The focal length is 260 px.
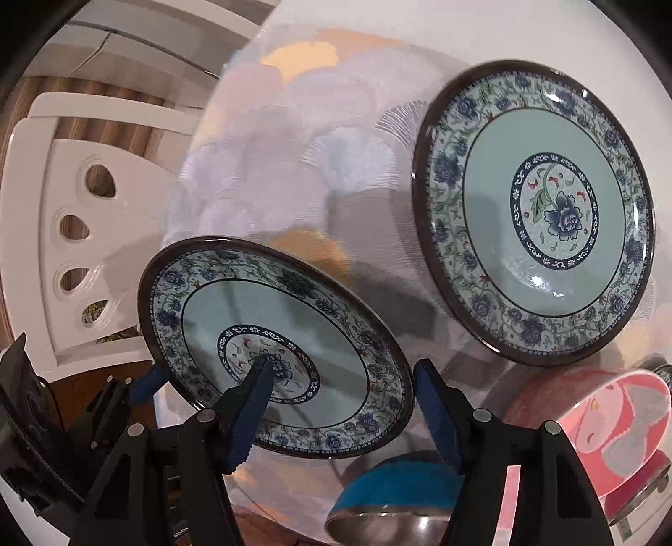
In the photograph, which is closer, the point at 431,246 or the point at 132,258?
the point at 431,246

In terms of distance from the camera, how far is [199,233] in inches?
4.45

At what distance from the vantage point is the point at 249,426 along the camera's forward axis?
7.4cm

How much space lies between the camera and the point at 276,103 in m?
0.089

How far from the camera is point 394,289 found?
97 mm

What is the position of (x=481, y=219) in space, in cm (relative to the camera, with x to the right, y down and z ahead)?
(5.4, -2.8, 8.2)

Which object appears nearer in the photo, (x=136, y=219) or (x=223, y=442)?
(x=223, y=442)

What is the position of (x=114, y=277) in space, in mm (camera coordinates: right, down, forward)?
(-226, -18, 192)

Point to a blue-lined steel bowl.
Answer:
(391, 500)

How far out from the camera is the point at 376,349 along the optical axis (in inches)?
3.79

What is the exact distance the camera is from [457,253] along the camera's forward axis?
0.088 meters

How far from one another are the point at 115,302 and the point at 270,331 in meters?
0.231

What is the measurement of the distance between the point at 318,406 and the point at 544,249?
12.1cm

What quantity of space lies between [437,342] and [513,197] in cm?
6.5

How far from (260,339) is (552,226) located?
13.4 cm

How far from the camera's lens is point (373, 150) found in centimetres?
8.6

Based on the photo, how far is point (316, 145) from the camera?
0.299 feet

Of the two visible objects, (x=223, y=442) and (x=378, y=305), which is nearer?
(x=223, y=442)

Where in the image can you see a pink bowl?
(618, 424)
